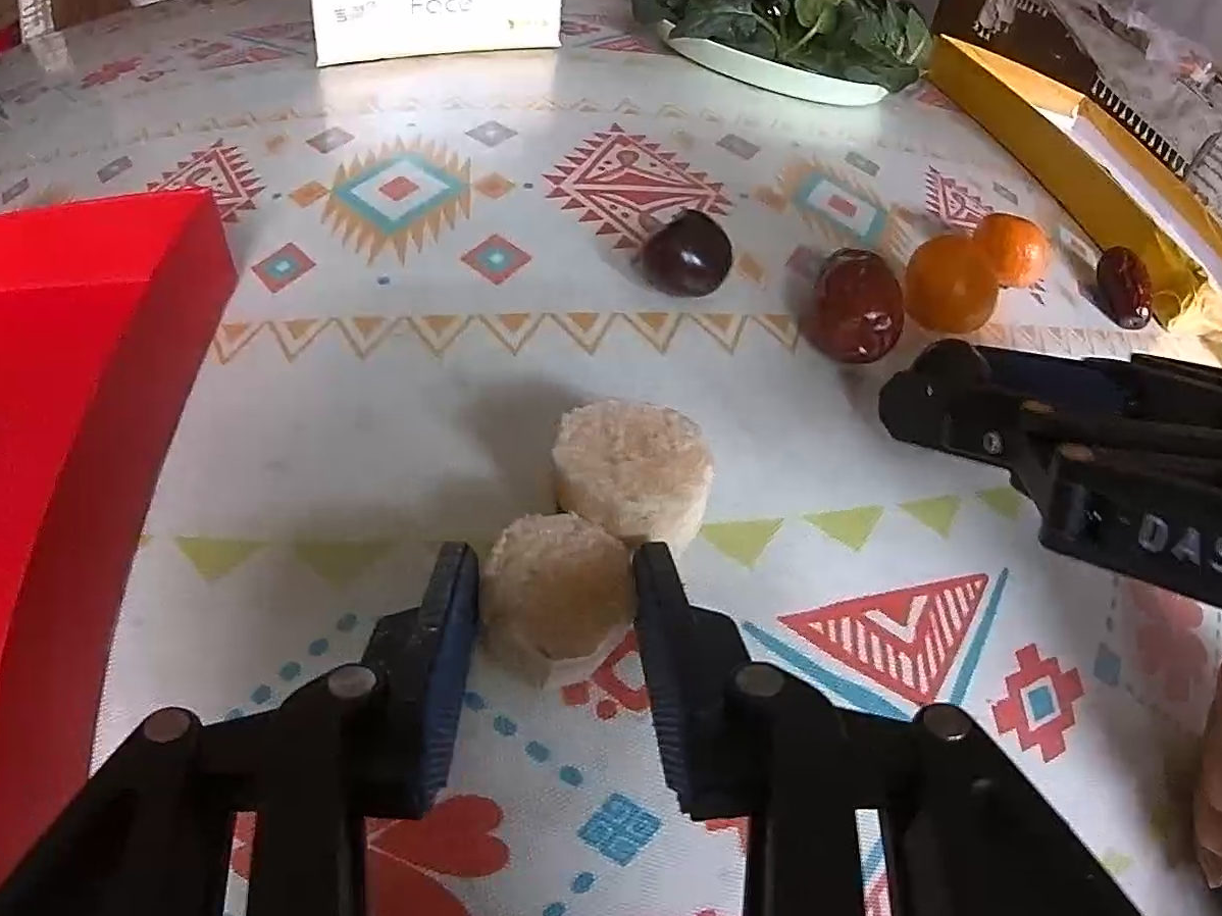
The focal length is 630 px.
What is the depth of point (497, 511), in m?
0.140
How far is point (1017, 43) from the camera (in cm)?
116.7
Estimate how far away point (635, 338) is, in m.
0.179
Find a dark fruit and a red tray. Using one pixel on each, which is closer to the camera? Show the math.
Dark fruit: pixel (686, 255), depth: about 17.5 cm
Red tray: pixel (23, 348), depth: about 15.3 cm
Compare the depths: 15.3 < 17.5
Closer: red tray
